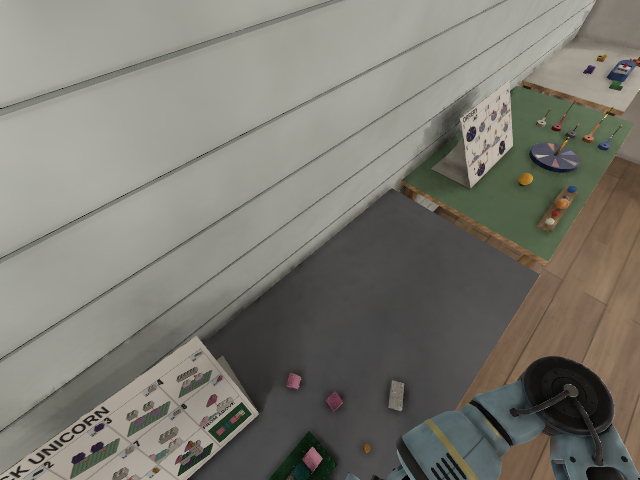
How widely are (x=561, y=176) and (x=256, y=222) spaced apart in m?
1.356

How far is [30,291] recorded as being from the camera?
1.444 feet

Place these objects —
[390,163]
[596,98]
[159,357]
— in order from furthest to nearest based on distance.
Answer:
[596,98] > [390,163] > [159,357]

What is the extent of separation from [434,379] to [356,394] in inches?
8.60

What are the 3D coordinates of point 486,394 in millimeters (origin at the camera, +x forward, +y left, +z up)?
(422, -244, -227)

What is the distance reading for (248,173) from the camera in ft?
2.042

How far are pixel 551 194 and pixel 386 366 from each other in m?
1.030

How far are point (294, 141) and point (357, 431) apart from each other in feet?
2.379

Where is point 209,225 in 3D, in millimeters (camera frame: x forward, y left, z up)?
(626, 241, 32)

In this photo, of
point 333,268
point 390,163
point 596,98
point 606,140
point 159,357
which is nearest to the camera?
point 159,357

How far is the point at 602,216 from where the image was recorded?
6.841 ft

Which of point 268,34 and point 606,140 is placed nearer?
point 268,34

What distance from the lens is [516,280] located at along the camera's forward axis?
37.87 inches

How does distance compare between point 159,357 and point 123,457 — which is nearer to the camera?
point 123,457

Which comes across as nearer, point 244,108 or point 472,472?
point 472,472

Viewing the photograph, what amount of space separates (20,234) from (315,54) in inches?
22.33

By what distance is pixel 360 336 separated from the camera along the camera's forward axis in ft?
2.820

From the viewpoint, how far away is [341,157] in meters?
0.848

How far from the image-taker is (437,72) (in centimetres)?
97.6

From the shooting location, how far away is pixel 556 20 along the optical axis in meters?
1.641

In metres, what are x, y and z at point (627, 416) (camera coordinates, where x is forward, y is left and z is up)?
(1.347, -1.441, -0.827)

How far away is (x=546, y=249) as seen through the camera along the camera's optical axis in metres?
1.035

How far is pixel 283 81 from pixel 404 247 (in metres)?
0.710
